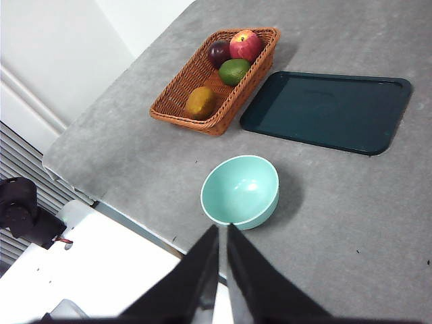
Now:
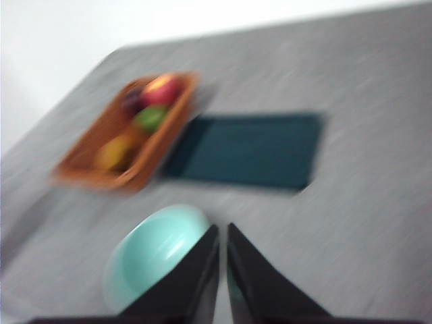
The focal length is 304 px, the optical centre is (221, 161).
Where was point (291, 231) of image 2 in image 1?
[359, 190]
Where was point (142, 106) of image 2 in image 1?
[225, 58]
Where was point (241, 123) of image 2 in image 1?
[323, 82]
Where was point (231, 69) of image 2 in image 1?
[318, 24]
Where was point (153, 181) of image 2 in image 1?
[231, 129]
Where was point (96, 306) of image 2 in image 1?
[179, 225]
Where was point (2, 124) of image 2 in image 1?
[94, 64]
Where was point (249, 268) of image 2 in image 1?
on the gripper
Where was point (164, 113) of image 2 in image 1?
[245, 66]
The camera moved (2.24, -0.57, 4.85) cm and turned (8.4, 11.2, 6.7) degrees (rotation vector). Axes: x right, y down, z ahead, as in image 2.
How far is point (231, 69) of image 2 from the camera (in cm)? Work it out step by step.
In image 1: (318, 24)
Lens distortion: small
Corrected for the turn = (318, 24) rotated by (-8.4, -11.2, -6.7) degrees = (240, 72)
Shift in x = 240 − 231 = 9 px, too small to triangulate
Estimated depth ≈ 72.9 cm
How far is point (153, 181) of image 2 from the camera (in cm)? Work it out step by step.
In image 1: (231, 129)
Lens distortion: small
Corrected for the turn = (231, 129) rotated by (-8.4, -11.2, -6.7) degrees = (170, 176)
Shift in x = 170 − 153 = 17 px
Pixels from centre = 170 − 221 = -51 px
Depth = (focal length × move right − pixels from centre × move ahead) ÷ shift = (304 × 2.24 − (-51) × 4.85) ÷ 17 = (680.96 − (-247.35)) ÷ 17 = 928.31 ÷ 17 = 54.6 cm
